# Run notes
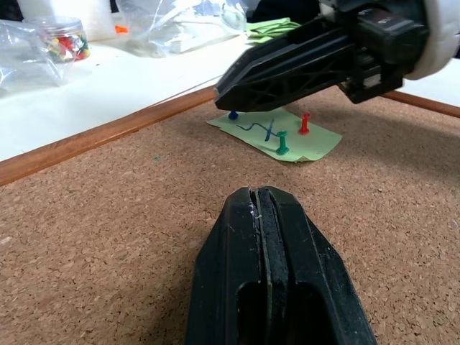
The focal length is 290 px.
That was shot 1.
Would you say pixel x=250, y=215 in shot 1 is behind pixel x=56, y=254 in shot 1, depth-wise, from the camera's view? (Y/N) N
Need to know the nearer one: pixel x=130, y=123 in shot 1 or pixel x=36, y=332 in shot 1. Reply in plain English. For pixel x=130, y=123 in shot 1 versus pixel x=36, y=332 in shot 1, closer to the camera is pixel x=36, y=332 in shot 1.
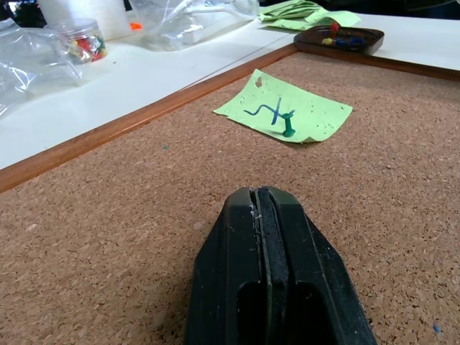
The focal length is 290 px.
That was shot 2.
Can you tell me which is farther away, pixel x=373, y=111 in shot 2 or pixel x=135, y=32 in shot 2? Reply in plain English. Of pixel x=373, y=111 in shot 2 and pixel x=135, y=32 in shot 2, the more distant from the viewpoint is pixel x=135, y=32 in shot 2.
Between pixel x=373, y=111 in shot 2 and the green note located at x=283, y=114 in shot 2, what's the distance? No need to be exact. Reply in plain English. The estimated distance from the green note located at x=283, y=114 in shot 2 to pixel x=373, y=111 in shot 2 is 2 in.
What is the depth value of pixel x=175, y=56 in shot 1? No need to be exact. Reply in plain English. From the lens, pixel x=175, y=56 in shot 1 is about 14 in away.
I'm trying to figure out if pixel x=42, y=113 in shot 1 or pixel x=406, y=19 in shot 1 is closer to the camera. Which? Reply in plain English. From the camera's viewpoint, the closer of pixel x=42, y=113 in shot 1 and pixel x=406, y=19 in shot 1 is pixel x=406, y=19 in shot 1.
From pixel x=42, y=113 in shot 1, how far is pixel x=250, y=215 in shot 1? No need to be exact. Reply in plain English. From pixel x=42, y=113 in shot 1 to pixel x=250, y=215 in shot 1 it is 8 in.
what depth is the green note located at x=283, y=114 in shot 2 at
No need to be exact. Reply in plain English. Measured from the camera, the green note located at x=283, y=114 in shot 2 is 7 in away.
